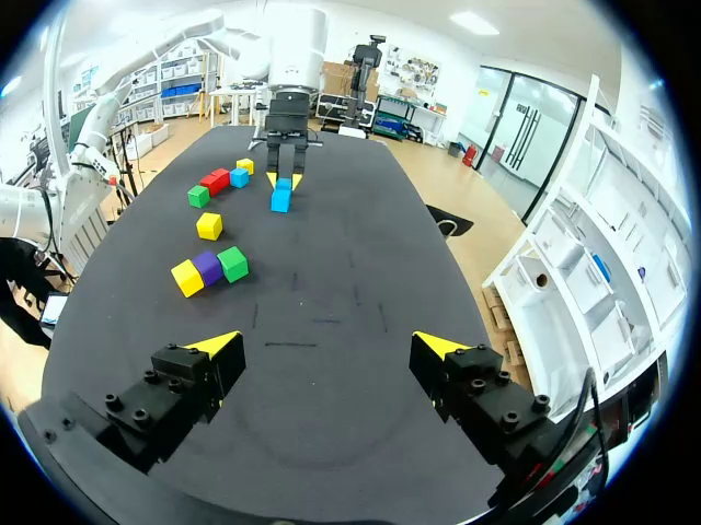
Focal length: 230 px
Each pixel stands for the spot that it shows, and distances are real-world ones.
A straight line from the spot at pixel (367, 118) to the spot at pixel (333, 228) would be 377.5 cm long.
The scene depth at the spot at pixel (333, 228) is 40.1 cm.
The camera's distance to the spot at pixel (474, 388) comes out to 5.7 cm.
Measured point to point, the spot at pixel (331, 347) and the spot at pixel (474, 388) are 20.9 cm apart.
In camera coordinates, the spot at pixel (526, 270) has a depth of 112.8 cm.
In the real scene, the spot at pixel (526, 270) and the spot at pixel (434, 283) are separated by 133.8 cm, point to point.
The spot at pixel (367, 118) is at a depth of 339.2 cm.
